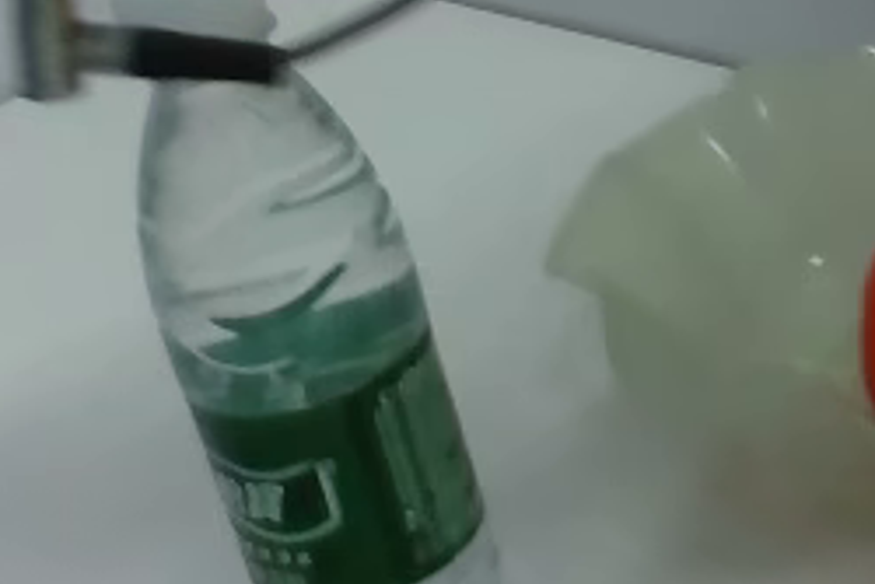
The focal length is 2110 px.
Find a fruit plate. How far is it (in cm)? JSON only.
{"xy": [719, 239], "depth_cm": 59.8}
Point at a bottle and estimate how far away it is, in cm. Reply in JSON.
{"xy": [285, 285], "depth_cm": 45.8}
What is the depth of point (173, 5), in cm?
43.7
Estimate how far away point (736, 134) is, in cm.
61.6
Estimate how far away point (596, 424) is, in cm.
58.3
